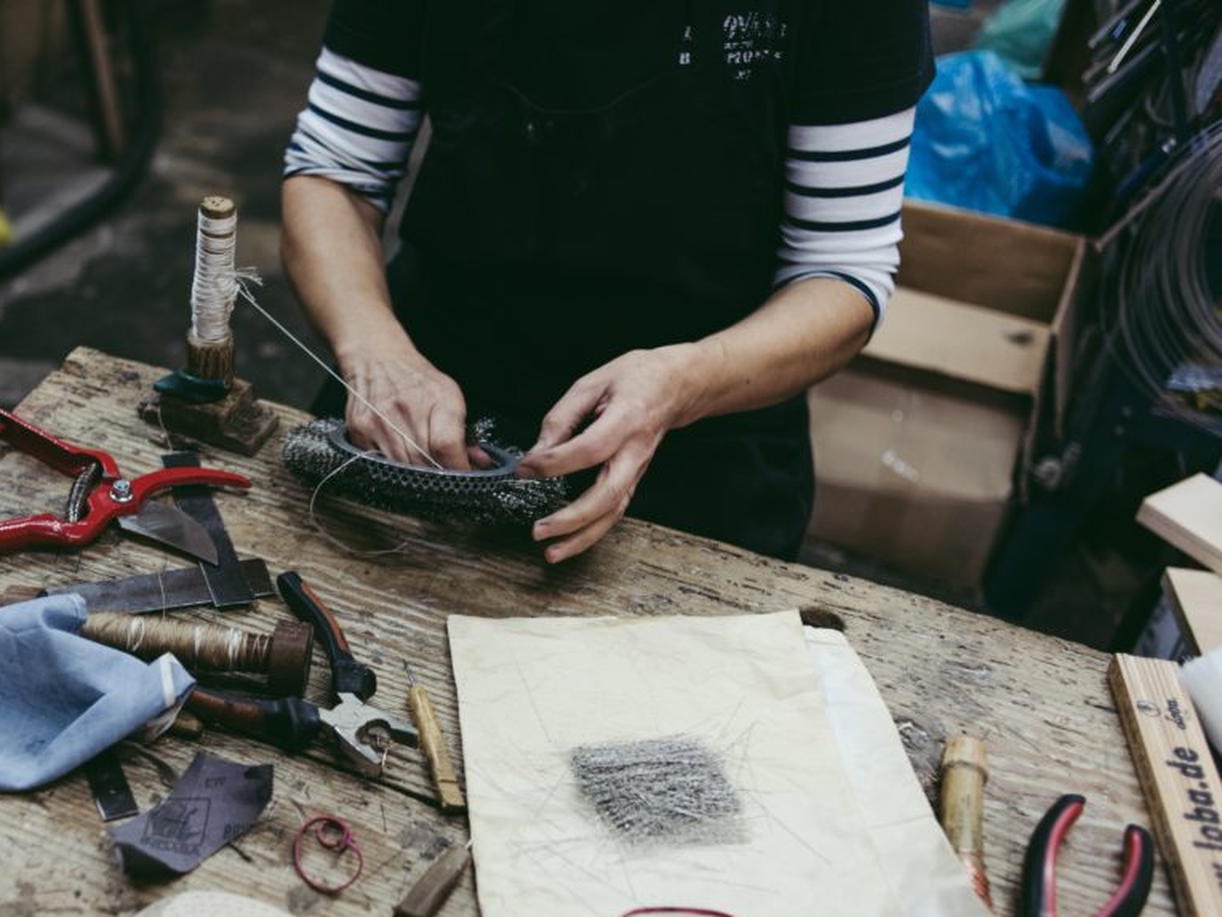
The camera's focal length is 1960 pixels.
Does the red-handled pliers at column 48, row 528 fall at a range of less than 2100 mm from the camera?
Yes

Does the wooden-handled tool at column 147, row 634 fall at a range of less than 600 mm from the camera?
No

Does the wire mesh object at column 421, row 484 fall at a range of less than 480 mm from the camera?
No

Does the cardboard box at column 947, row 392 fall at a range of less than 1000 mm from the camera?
No

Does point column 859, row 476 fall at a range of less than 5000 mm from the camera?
Yes

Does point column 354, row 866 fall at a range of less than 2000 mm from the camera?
Yes

